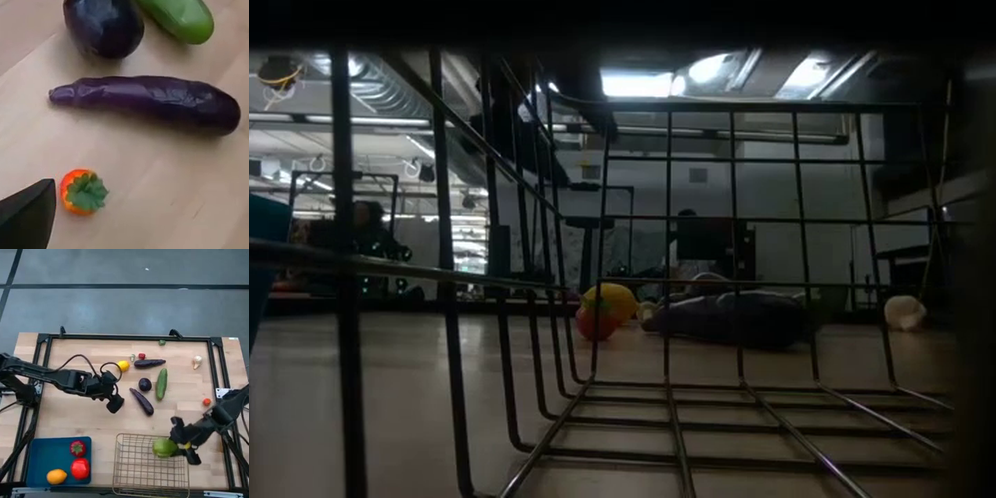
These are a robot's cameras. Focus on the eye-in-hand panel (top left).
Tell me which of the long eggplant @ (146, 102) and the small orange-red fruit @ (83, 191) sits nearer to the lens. the small orange-red fruit
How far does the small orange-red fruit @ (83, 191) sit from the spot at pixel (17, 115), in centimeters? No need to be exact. 8 centimeters
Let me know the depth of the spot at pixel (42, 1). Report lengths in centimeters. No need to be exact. 28 centimeters
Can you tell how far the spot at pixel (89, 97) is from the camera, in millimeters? 246 millimeters
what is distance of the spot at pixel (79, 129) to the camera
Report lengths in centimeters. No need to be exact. 25 centimeters
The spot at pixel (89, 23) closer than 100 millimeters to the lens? no
